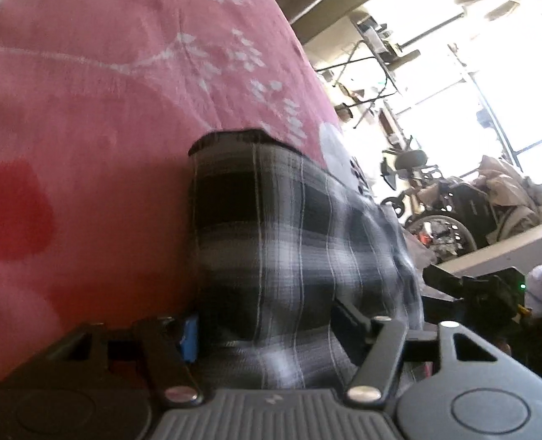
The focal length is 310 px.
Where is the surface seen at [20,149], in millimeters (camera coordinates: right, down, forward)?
(-121, -36, 111)

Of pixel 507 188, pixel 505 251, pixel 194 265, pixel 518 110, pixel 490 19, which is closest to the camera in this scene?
pixel 194 265

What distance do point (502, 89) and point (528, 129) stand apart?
0.425 m

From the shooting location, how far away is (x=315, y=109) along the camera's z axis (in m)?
0.346

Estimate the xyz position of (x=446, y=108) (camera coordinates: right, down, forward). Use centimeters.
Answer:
(158.6, -102.8, 237.0)

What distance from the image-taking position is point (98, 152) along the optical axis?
143 millimetres

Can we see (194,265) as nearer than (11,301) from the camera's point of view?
No

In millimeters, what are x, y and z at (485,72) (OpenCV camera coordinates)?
(1945, -1374, 2090)

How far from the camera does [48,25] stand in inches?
5.31

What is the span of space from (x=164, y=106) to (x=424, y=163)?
1834mm

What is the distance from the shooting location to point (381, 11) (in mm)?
1513

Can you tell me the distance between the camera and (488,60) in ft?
6.685

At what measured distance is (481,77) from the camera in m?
2.125

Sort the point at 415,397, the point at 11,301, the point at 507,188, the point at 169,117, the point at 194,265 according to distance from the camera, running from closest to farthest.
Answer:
the point at 415,397, the point at 11,301, the point at 194,265, the point at 169,117, the point at 507,188

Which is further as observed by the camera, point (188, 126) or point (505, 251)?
point (505, 251)

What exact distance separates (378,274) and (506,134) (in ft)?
9.237

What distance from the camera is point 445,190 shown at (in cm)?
151.5

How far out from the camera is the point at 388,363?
0.226 feet

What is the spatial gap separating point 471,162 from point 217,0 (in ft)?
8.912

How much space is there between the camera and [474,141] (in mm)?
2242

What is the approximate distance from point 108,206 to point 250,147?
0.269 ft

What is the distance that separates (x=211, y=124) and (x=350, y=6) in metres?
1.764
